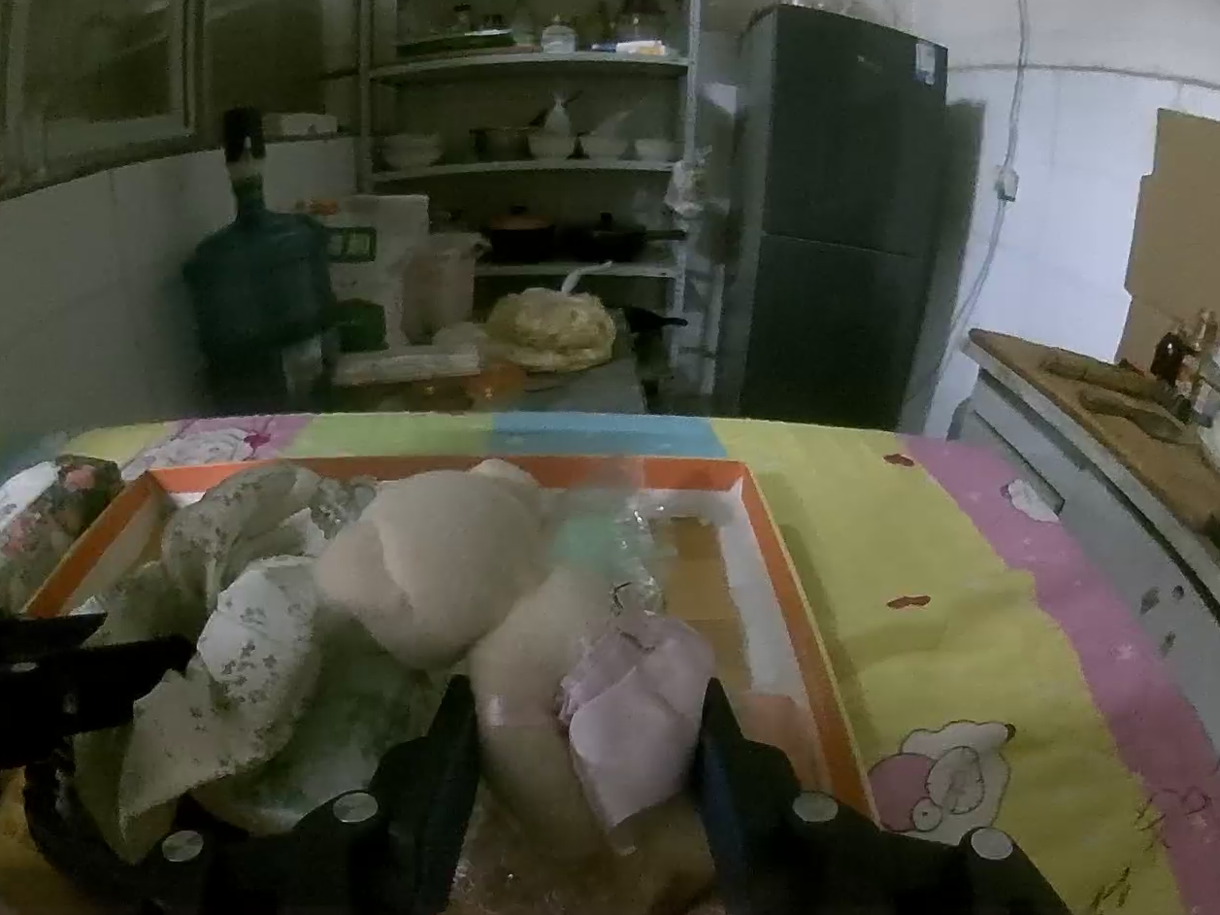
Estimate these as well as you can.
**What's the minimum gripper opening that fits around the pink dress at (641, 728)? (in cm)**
2.5cm

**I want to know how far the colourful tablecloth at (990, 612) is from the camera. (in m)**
0.214m

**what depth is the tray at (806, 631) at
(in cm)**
17.3cm

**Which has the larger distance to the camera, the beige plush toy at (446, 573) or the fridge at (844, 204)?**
The fridge

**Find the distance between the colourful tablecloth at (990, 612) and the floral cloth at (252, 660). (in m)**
0.264m

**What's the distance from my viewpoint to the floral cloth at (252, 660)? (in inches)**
4.1in

